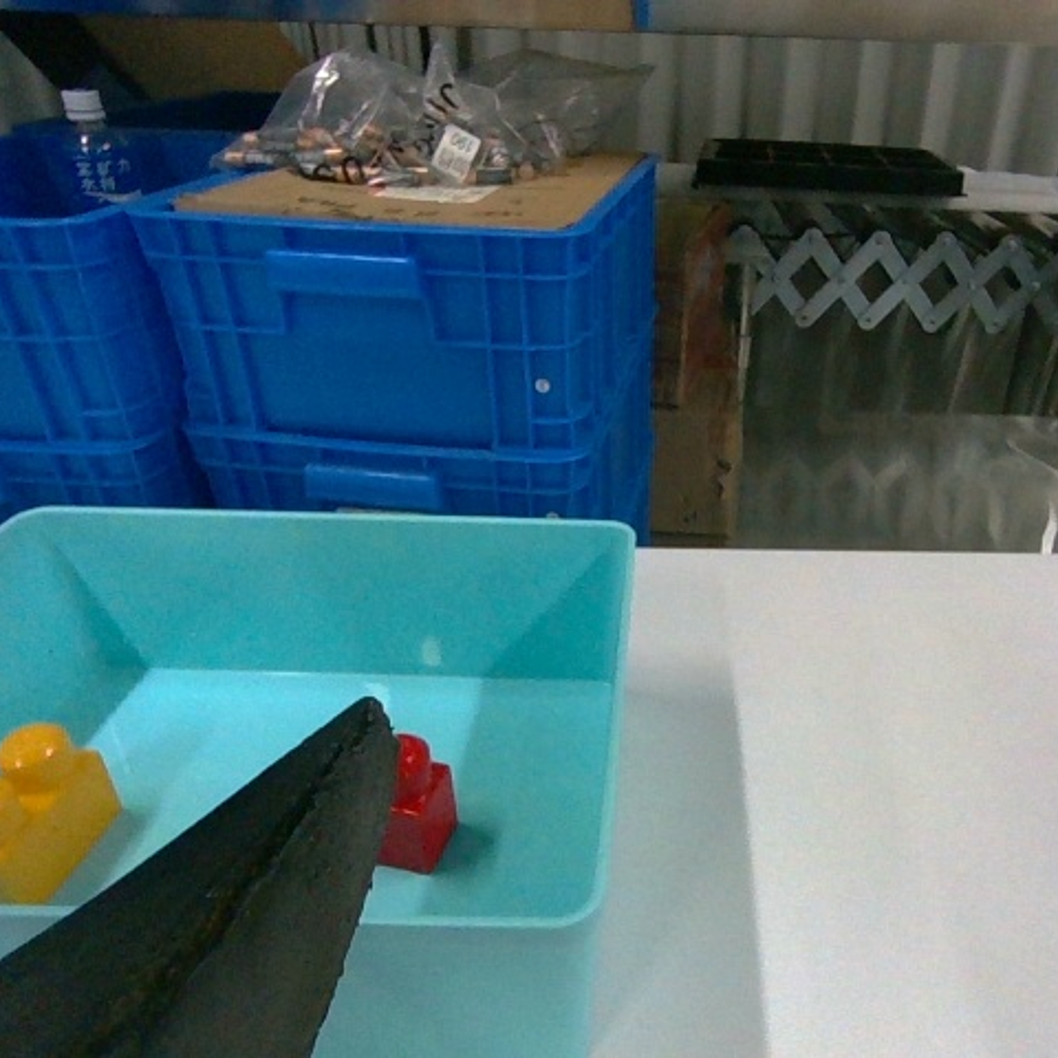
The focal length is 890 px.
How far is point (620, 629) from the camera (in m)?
0.38
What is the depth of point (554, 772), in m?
0.43
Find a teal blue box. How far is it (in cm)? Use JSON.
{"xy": [490, 596], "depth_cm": 46.6}
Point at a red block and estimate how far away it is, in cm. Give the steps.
Pixel: (422, 825)
Edge pixels: (413, 869), (429, 760)
Span in pixels = sqrt((429 - 413)^2 + (869 - 760)^2) = 110 px
Actual span ≈ 4.9 cm
Distance from the camera = focal length * actual span / span in pixels = 890 * 4.9 / 110 = 39.6 cm
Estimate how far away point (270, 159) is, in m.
0.75
